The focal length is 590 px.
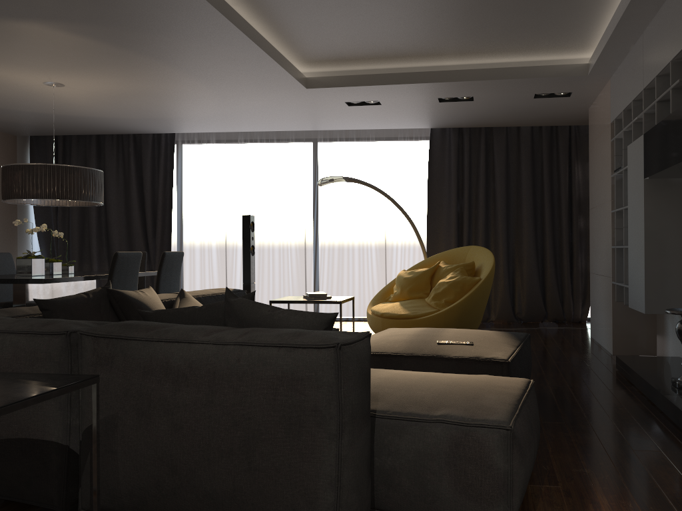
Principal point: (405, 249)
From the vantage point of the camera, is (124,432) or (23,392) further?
(124,432)

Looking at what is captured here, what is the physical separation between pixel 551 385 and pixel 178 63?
385cm

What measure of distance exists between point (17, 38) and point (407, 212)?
4772 millimetres

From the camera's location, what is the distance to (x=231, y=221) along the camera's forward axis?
8028 millimetres

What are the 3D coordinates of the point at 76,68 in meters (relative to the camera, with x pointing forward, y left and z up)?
(4.91, 2.75, 1.52)

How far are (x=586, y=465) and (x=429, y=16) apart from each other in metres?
3.25

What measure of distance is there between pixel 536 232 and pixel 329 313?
18.8 feet

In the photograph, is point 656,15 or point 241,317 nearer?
point 241,317

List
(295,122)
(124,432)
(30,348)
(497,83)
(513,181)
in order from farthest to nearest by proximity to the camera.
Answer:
1. (513,181)
2. (295,122)
3. (497,83)
4. (30,348)
5. (124,432)

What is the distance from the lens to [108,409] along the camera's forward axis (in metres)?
2.02

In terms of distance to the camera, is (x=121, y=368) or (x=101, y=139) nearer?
(x=121, y=368)

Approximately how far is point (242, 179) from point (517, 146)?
3.72 meters

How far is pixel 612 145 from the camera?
529cm

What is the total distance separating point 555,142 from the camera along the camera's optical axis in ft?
24.6

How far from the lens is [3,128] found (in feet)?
23.7

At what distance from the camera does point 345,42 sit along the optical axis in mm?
4866

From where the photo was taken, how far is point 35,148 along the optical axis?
8.01 meters

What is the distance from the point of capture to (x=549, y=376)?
14.5ft

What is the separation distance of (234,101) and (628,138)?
3.82 metres

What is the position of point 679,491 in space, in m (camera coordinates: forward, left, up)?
(2.32, -1.08, -0.96)

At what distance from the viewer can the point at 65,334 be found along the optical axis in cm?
213

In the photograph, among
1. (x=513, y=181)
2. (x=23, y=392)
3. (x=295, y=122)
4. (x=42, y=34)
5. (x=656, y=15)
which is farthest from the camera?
(x=513, y=181)

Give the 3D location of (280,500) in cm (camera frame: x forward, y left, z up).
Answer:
(181, 39, -78)
